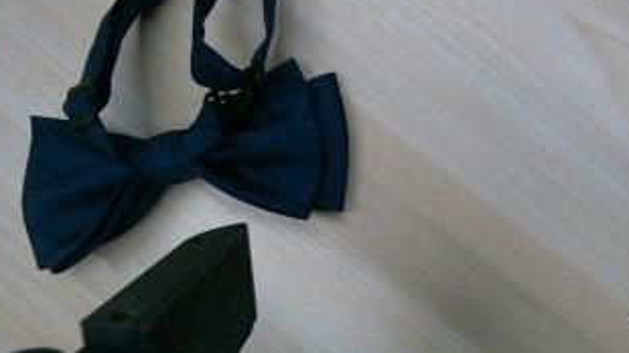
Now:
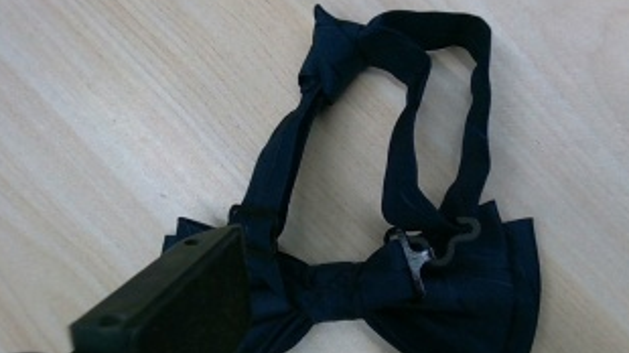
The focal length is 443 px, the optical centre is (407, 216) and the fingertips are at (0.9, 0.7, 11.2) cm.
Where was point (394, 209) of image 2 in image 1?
[204, 74]
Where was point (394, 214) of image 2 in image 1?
[204, 77]
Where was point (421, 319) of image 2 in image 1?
[242, 165]
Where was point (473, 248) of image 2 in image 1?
[277, 99]
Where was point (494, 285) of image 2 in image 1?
[297, 125]
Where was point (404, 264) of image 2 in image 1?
[217, 117]
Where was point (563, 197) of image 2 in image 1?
[362, 54]
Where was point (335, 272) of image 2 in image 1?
[163, 136]
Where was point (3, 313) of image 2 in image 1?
out of view
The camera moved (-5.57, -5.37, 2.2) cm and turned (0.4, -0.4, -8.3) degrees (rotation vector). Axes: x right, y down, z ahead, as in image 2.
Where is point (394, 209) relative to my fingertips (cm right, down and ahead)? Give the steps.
Same point in image 1: (204, 74)
Lens distortion: small
Without the rotation = (204, 74) rotated by (-0.4, 0.4, 8.3) degrees = (230, 50)
Shift in x = 230 - 394 = -164 px
Pixels from centre = 230 - 407 = -177 px
Depth = (focal length * move right - pixels from centre * move ahead) / shift = (443 * (-5.57) - (-177) * 2.2) / (-164) = (-2467.51 - (-389.4)) / (-164) = -2078.11 / (-164) = 12.7 cm
Right of the camera = (x - centre x) * depth / focal length = (394 - 407) * 12.7 / 443 = -0.4 cm
Down from the camera = (y - centre y) * depth / focal length = (209 - 216) * 12.7 / 443 = -0.2 cm
From the fingertips = (right, down, depth) - fingertips = (-0.4, -0.2, 12.7) - (0.9, 0.7, 11.2) = (-1.3, -0.9, 1.5) cm
Would closing now pinch that exact spot? no
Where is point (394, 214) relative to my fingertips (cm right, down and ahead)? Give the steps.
Same point in image 1: (204, 77)
Lens distortion: small
Without the rotation = (204, 77) rotated by (-0.4, 0.4, 8.3) degrees = (230, 53)
Shift in x = 230 - 394 = -164 px
Pixels from centre = 230 - 407 = -177 px
Depth = (focal length * move right - pixels from centre * move ahead) / shift = (443 * (-5.57) - (-177) * 2.2) / (-164) = (-2467.51 - (-389.4)) / (-164) = -2078.11 / (-164) = 12.7 cm
Right of the camera = (x - centre x) * depth / focal length = (394 - 407) * 12.7 / 443 = -0.4 cm
Down from the camera = (y - centre y) * depth / focal length = (214 - 216) * 12.7 / 443 = -0.1 cm
From the fingertips = (right, down, depth) - fingertips = (-0.4, -0.1, 12.7) - (0.9, 0.7, 11.2) = (-1.3, -0.8, 1.5) cm
Would closing now pinch that exact spot? no
